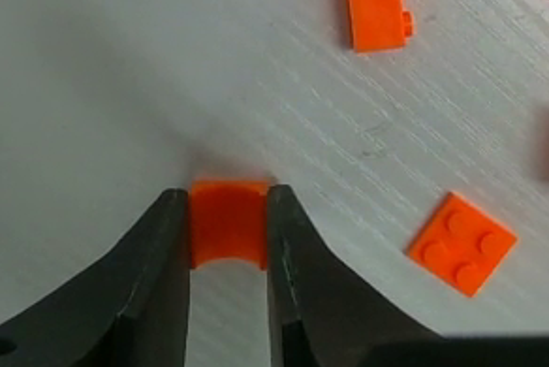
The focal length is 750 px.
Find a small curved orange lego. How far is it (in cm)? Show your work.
Position in the image: (228, 234)
Opposite edges: (228, 181), (228, 258)
Apparent size = 258 - 181 = 77 px
Physical size ≈ 1.6 cm
Depth = focal length × physical size / apparent size = 750 × 1.6 / 77 = 15.6 cm
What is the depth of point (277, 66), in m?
0.147
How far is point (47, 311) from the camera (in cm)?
8.6
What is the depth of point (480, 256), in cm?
14.9
